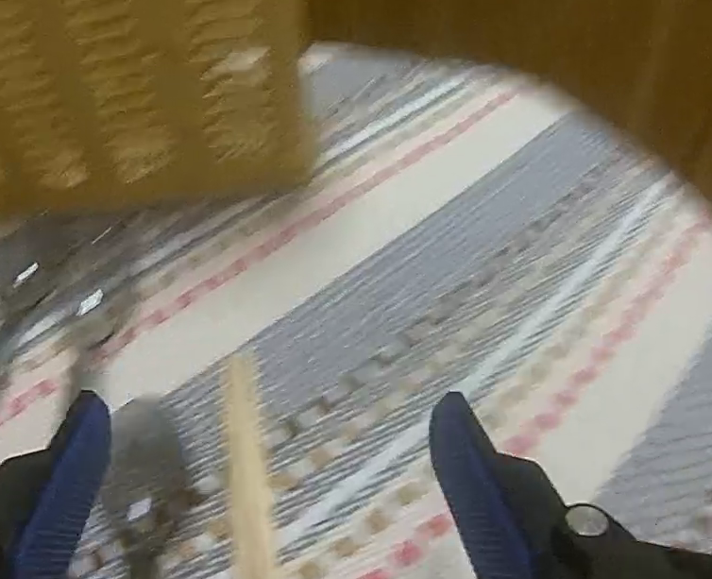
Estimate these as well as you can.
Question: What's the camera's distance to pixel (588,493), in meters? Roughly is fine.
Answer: 0.17 meters

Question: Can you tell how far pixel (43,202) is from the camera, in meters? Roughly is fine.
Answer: 0.23 meters

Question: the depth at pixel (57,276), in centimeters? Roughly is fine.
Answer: 23 centimeters

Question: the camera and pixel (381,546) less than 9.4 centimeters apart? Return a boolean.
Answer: false

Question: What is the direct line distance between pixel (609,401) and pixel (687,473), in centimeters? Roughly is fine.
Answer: 4 centimeters

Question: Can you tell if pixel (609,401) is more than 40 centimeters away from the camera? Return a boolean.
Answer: false

